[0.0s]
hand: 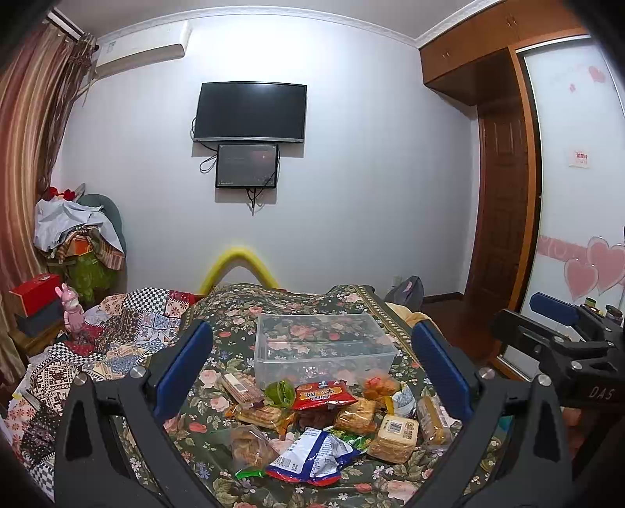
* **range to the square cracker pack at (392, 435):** 228mm.
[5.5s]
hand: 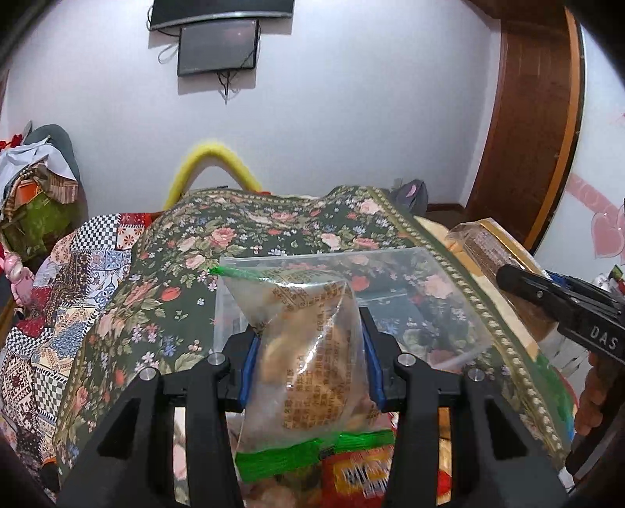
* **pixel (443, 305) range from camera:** 256mm.
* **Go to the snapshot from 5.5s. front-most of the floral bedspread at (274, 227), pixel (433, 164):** The floral bedspread at (274, 227).
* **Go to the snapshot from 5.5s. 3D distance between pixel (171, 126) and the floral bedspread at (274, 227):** 1065mm.
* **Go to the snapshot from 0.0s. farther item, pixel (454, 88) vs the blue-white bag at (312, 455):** Pixel (454, 88).
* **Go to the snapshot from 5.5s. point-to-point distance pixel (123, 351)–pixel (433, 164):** 2039mm.
